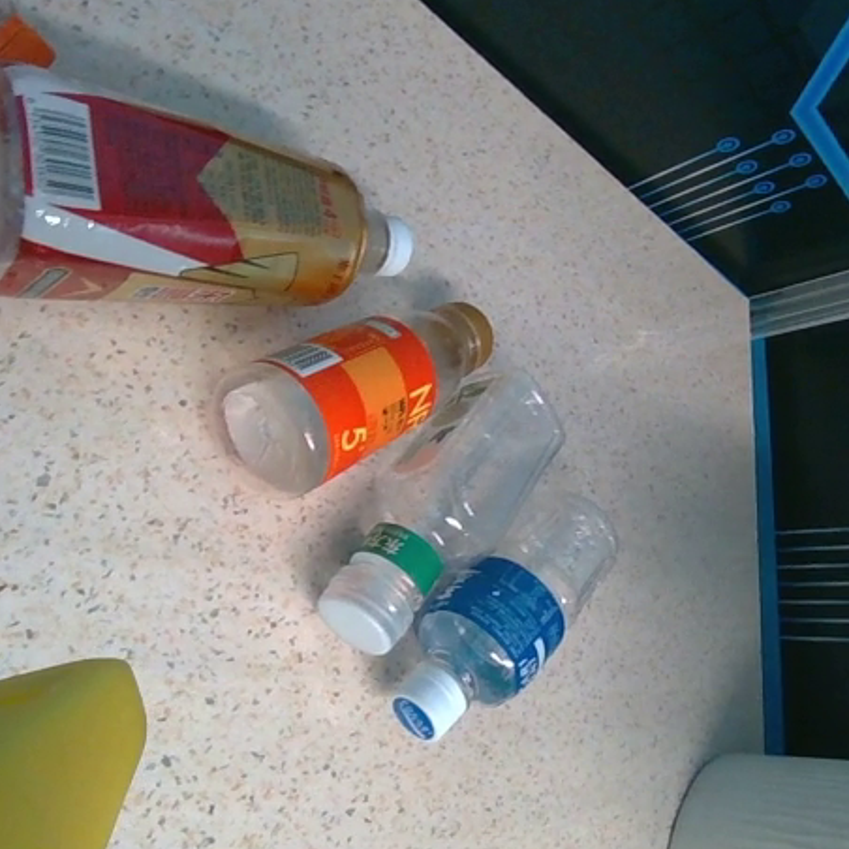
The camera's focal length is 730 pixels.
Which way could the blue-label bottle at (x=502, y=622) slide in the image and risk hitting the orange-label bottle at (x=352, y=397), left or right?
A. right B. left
B.
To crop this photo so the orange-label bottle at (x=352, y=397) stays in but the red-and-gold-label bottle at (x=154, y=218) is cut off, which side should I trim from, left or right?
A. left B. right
A.
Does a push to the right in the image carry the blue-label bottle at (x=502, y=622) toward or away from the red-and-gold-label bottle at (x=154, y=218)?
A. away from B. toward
A.
